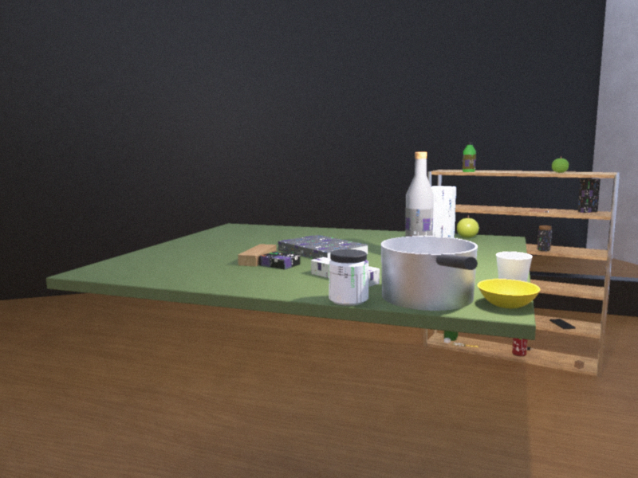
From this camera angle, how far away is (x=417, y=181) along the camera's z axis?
1.432m

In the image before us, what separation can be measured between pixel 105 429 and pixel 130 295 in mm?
1229

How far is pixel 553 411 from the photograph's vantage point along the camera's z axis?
2311 mm

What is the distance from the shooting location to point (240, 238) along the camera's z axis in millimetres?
1865

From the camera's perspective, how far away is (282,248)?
64.45 inches

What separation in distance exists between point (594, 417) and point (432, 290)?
1673 mm

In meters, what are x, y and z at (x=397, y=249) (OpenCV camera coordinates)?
(0.180, 0.025, 1.211)

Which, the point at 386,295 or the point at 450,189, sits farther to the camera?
the point at 450,189

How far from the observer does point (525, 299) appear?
1.031 metres

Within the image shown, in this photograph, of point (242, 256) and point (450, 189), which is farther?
point (450, 189)

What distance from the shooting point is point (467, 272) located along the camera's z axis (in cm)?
106.2

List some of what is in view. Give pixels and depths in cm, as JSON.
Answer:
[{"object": "pot", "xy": [428, 272], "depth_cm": 103.9}, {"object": "bottle", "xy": [419, 201], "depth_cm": 142.4}, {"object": "cup", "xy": [513, 265], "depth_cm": 113.6}, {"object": "block", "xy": [254, 255], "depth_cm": 144.2}]

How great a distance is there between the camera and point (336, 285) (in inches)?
42.79

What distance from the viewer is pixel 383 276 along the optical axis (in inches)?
44.36

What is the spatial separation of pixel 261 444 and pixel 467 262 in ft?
4.983

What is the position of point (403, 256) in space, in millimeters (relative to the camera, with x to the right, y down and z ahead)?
(168, 34, 1055)

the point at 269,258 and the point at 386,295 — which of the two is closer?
the point at 386,295

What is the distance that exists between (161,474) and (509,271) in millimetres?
1464
